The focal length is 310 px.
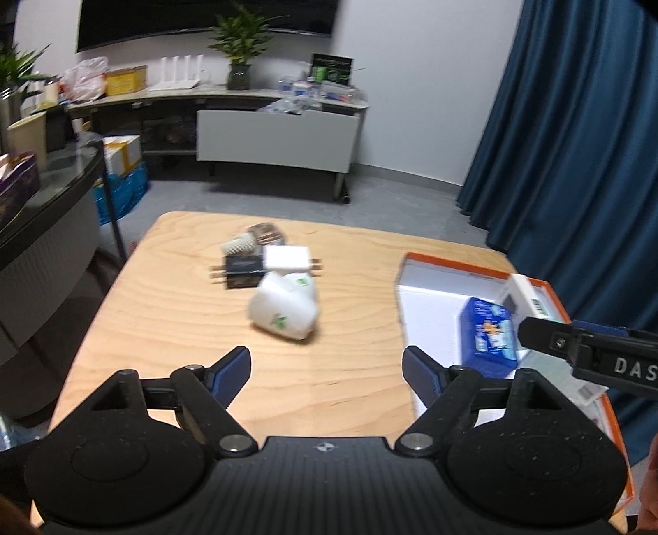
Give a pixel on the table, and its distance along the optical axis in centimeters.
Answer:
(164,312), 27.1 centimeters

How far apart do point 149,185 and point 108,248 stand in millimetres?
508

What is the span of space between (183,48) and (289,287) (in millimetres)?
1477

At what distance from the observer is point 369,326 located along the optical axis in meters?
0.305

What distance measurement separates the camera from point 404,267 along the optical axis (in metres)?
0.341

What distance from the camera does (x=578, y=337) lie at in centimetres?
9.9

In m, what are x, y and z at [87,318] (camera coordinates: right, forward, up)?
(-0.623, 0.619, -0.098)

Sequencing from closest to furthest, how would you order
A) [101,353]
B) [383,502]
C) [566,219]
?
[383,502] < [101,353] < [566,219]

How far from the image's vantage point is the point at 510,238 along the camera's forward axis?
119.4 centimetres

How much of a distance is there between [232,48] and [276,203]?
705 millimetres

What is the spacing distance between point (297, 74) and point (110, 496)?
5.061ft

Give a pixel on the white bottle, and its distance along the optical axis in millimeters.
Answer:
(284, 307), 251 millimeters

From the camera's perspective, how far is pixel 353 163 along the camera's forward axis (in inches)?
61.35

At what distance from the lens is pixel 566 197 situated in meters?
0.848

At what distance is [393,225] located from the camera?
4.107 ft

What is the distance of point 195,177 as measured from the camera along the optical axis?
1287mm

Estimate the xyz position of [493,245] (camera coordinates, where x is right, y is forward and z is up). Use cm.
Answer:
(77.4, 126.0, 16.6)

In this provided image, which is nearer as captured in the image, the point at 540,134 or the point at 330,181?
the point at 540,134

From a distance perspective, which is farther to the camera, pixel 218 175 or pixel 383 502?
pixel 218 175
